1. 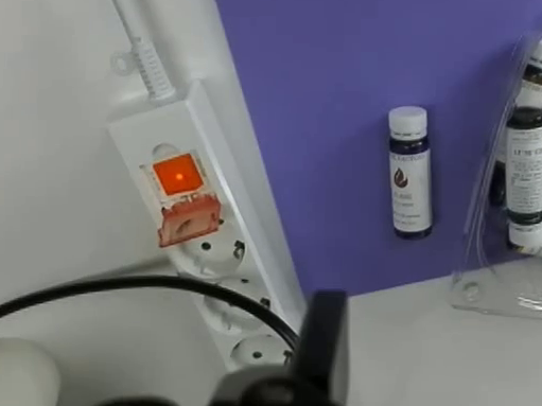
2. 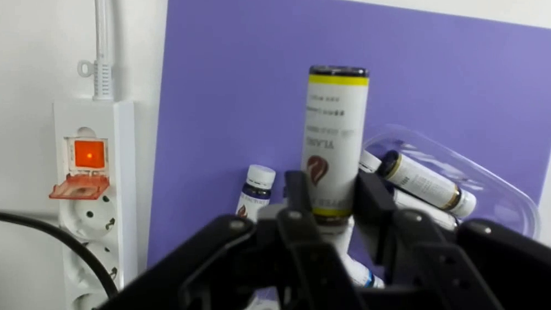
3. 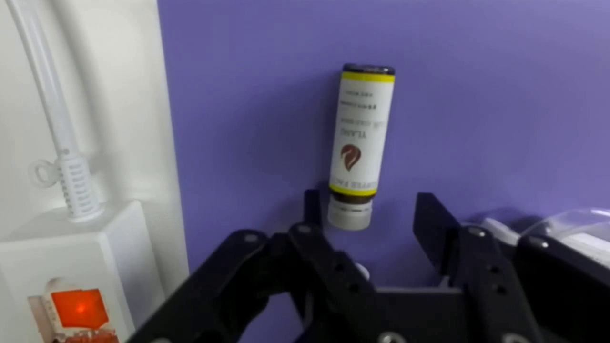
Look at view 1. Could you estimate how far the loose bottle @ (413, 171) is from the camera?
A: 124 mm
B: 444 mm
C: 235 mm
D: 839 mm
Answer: B
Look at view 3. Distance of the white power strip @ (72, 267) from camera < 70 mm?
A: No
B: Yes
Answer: A
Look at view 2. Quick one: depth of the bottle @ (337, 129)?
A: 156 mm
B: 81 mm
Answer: A
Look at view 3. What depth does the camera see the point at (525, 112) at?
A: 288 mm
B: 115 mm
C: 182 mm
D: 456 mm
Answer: C
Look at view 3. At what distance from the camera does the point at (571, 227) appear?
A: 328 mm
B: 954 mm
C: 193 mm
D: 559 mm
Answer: C
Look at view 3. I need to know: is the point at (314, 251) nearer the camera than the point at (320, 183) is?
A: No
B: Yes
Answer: B
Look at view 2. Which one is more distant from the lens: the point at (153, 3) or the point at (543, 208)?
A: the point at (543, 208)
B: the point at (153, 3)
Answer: A
